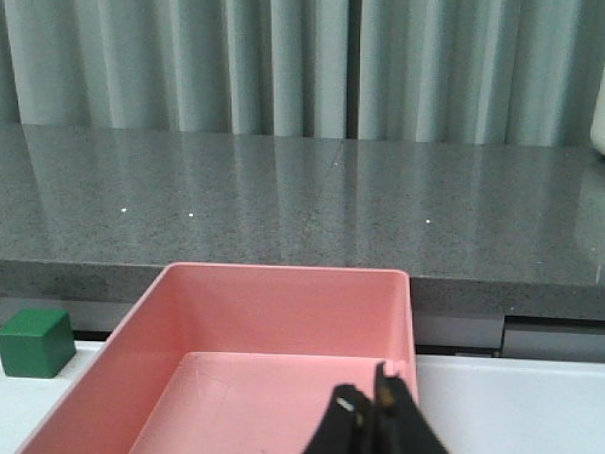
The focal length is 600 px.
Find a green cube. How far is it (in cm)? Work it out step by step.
Position in the image: (36, 345)
Edge pixels: (35, 310), (35, 376)
Size in pixels = 376 - 310 = 66 px
Real size: about 6.6 cm
Depth = focal length * real size / size in pixels = 600 * 6.6 / 66 = 60.0 cm
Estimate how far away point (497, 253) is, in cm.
66.9
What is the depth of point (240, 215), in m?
0.76
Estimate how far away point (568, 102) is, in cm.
117.3
